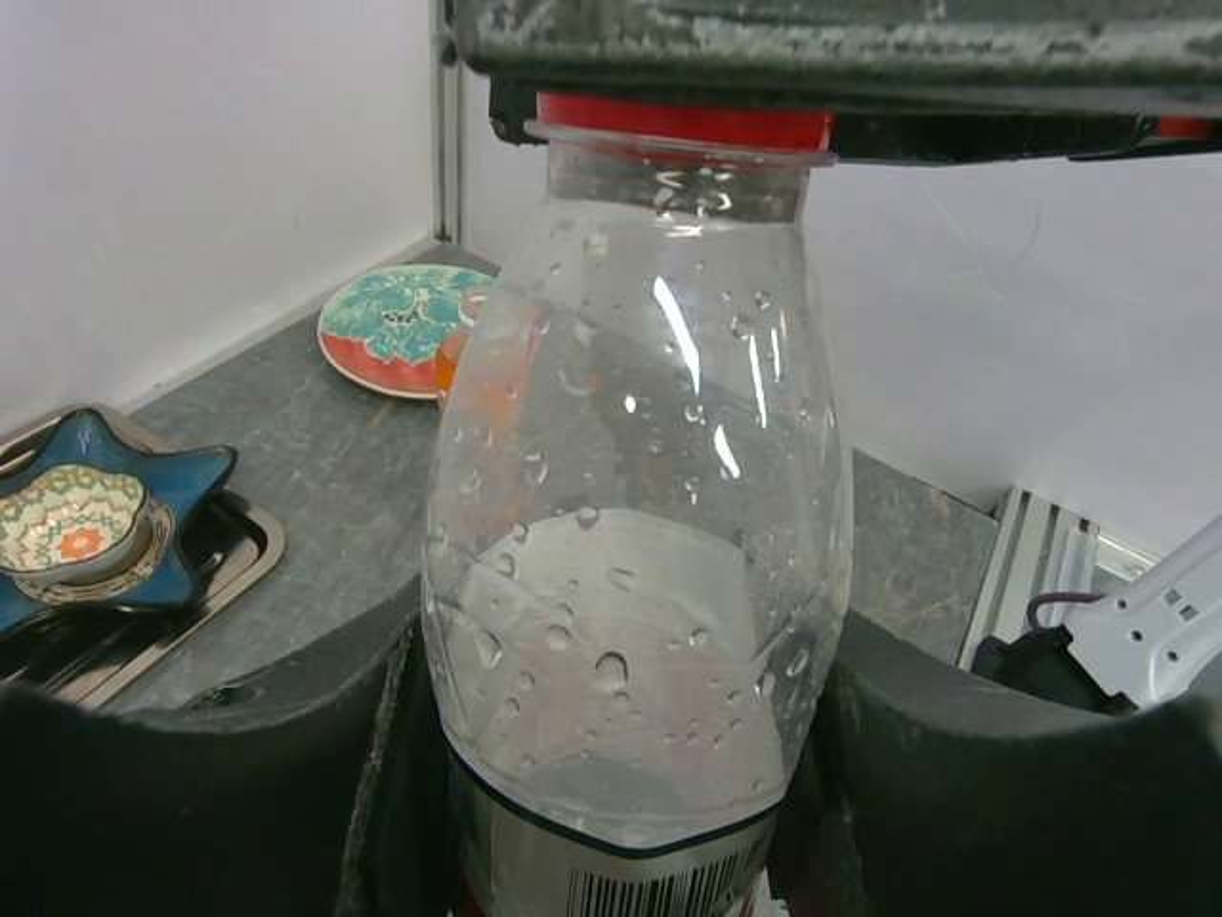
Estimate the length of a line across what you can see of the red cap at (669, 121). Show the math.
Physical size ~ 3.0 cm
Opposite edges: (536, 112), (829, 133)
Size in the image = sqrt((829 - 536)**2 + (133 - 112)**2) = 294 px
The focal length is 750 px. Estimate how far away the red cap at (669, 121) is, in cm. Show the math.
Depth = focal length * physical size / size in the image = 750 * 3.0 / 294 = 7.7 cm
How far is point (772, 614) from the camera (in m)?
0.08
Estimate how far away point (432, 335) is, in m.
0.77
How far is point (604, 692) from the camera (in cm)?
7.5
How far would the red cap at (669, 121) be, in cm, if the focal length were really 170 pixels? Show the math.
Depth = focal length * physical size / size in the image = 170 * 3.0 / 294 = 1.7 cm
